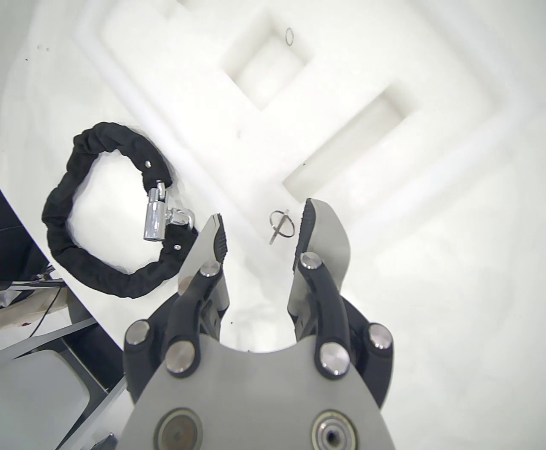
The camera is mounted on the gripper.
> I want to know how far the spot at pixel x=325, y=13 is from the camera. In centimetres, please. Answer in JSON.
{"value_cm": 13}
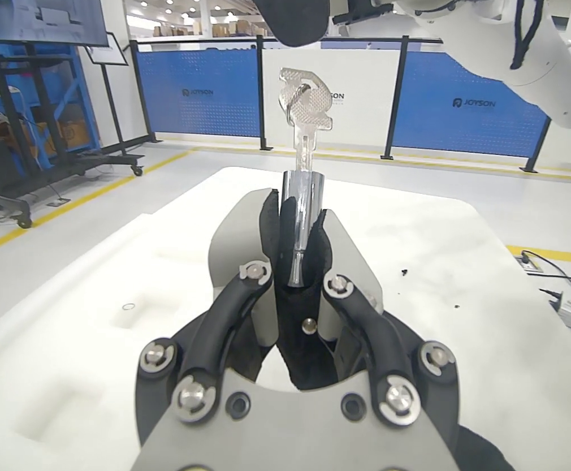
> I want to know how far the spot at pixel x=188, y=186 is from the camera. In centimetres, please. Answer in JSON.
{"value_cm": 222}
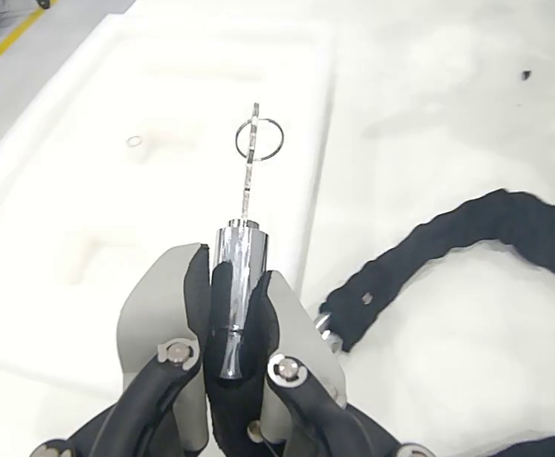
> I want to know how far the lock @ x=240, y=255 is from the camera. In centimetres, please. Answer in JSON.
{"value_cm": 12}
